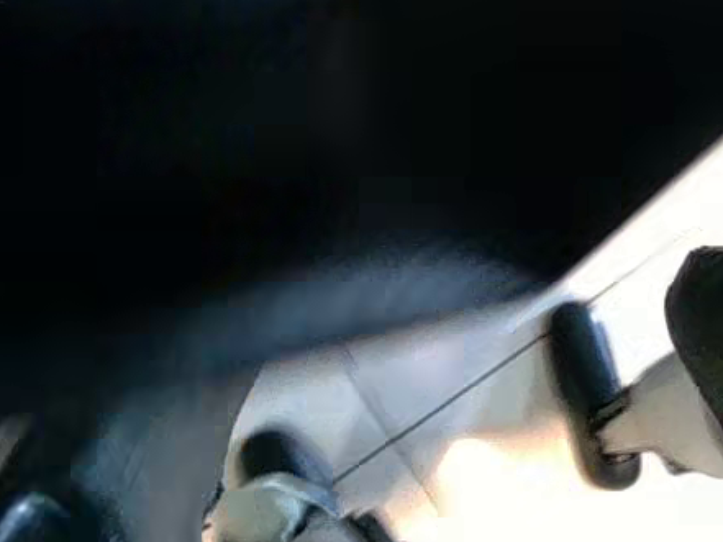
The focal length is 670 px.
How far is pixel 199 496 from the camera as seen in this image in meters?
0.080

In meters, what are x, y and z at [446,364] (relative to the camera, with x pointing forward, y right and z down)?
(0.629, 0.082, 0.089)

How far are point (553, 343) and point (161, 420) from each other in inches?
24.10

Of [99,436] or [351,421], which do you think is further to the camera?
[351,421]

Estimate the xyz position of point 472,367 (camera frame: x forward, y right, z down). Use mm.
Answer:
(629, 107, 93)

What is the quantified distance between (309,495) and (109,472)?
458mm

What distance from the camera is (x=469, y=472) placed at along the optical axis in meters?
0.669

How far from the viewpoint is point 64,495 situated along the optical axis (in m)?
0.061

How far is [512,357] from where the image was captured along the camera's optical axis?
25.79 inches

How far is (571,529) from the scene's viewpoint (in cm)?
66.0

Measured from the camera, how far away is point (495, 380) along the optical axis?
687 millimetres

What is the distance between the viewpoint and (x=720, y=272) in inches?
3.47

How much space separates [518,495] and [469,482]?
0.172 ft

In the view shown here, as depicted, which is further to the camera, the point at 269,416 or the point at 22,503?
the point at 269,416

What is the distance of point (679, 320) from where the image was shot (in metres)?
0.096

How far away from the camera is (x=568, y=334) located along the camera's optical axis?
633 millimetres

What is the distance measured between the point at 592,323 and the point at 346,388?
0.249 m

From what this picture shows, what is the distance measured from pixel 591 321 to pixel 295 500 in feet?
1.105

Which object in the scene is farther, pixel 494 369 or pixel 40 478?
pixel 494 369

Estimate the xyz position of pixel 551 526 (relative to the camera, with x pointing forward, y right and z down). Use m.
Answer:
(0.660, 0.193, 0.259)
